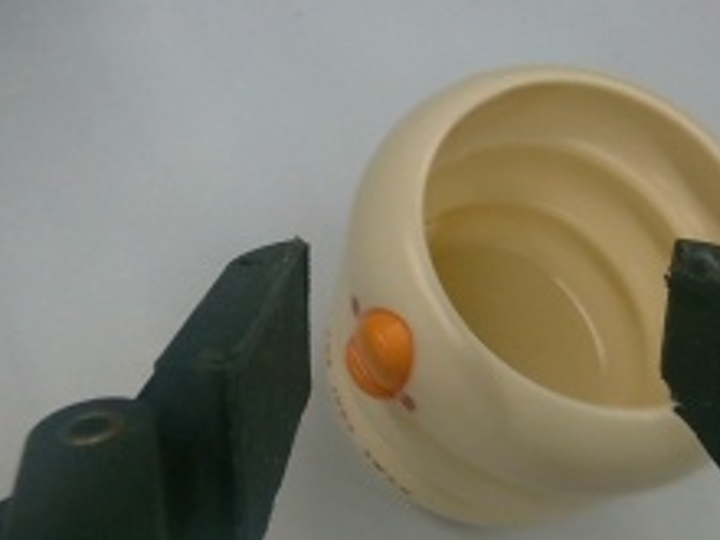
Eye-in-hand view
Input: depth check: pixel (286, 368) vs pixel (18, 286), which is farther
[A] pixel (286, 368)
[B] pixel (18, 286)
Output: B
Input: Distance of pixel (433, 112) from the lens?
[A] 15.9 centimeters
[B] 7.7 centimeters
[C] 33.0 centimeters
Output: A
Input: How much is the distance from pixel (18, 286) to pixel (286, 368)?
[A] 17.7 centimeters
[B] 9.5 centimeters
Output: A
Input: What's the 3D distance pixel (433, 112) to pixel (188, 309)?
[A] 5.8 centimeters
[B] 22.4 centimeters
[C] 11.4 centimeters
Output: C
